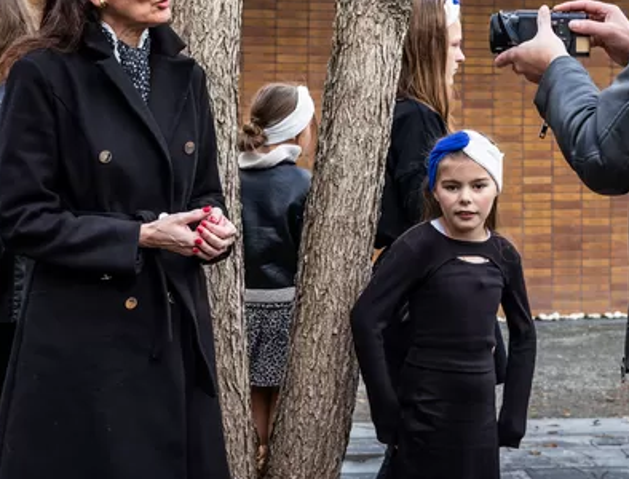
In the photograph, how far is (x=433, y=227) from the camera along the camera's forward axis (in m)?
4.72

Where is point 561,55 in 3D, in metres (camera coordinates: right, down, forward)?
(0.53, -0.40, 2.97)

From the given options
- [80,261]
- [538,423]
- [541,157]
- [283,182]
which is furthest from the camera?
[541,157]

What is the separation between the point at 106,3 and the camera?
3479 mm

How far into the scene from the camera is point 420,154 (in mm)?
5031

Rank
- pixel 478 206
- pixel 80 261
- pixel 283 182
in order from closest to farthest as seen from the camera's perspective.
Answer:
pixel 80 261 < pixel 478 206 < pixel 283 182

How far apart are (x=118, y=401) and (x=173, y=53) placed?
90cm

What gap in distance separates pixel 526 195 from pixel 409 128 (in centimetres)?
628

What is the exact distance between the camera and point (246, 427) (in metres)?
4.71

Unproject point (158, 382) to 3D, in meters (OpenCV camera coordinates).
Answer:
(-0.37, 0.34, 3.38)

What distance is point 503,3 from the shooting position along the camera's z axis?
36.1ft

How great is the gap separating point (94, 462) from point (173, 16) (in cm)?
171

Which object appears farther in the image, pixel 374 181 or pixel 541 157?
pixel 541 157

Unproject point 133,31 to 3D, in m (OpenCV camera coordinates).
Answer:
(-0.46, -0.53, 3.53)

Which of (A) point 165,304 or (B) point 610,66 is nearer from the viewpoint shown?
(A) point 165,304

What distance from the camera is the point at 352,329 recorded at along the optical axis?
4629 mm

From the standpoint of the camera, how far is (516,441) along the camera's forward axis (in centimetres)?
480

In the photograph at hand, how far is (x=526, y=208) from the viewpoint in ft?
36.7

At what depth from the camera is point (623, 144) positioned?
105 inches

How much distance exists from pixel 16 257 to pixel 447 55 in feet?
6.01

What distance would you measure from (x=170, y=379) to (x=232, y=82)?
4.73 ft

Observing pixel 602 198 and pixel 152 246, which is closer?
pixel 152 246

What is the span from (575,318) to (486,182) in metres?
6.84
